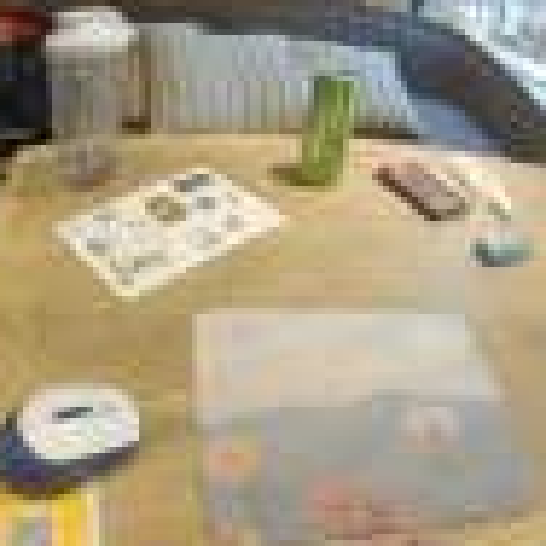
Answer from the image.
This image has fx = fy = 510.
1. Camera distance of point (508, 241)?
58.1 centimeters
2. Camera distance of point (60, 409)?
30.6 centimeters
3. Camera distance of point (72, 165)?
55.9 centimeters
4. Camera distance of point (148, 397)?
36.2 centimeters
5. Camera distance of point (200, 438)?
34.0 centimeters
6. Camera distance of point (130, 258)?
48.6 centimeters
